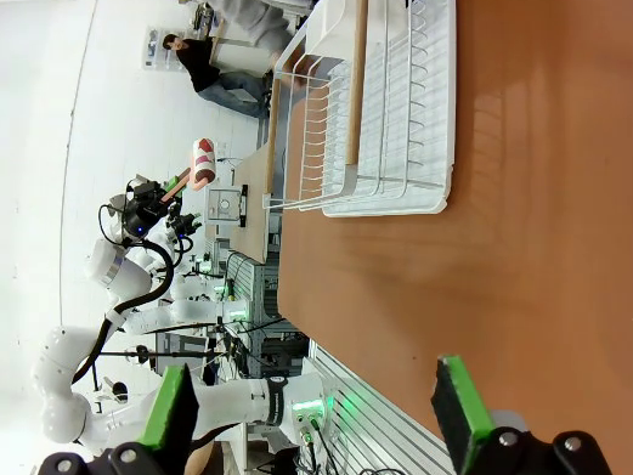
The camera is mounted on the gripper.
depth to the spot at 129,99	365.3 centimeters
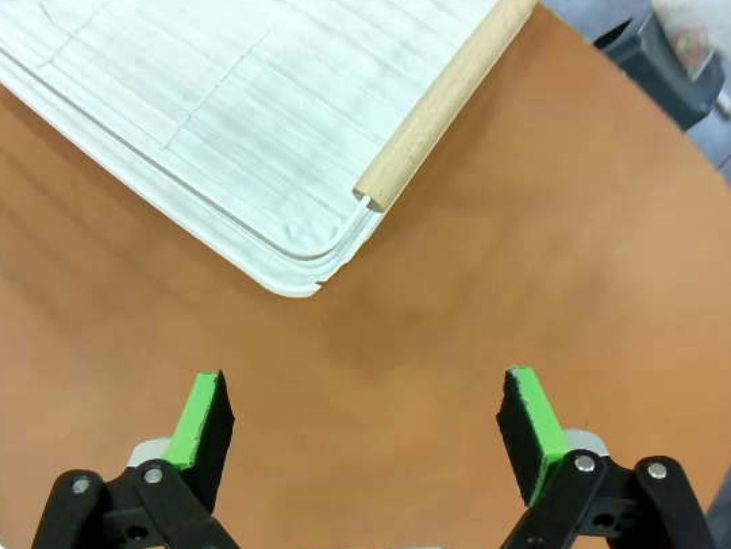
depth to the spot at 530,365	31.9 centimeters
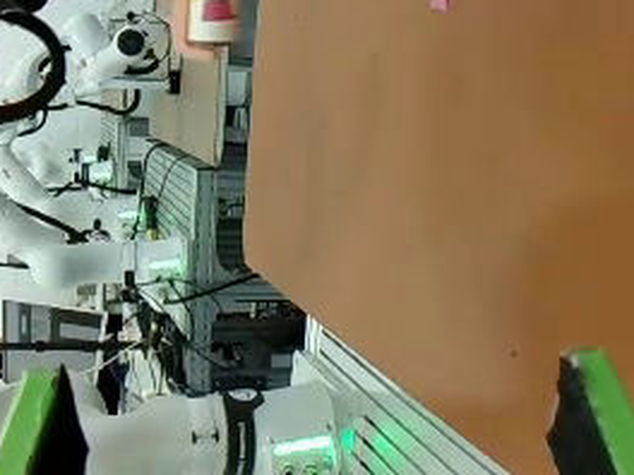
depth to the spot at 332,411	110.4 centimeters
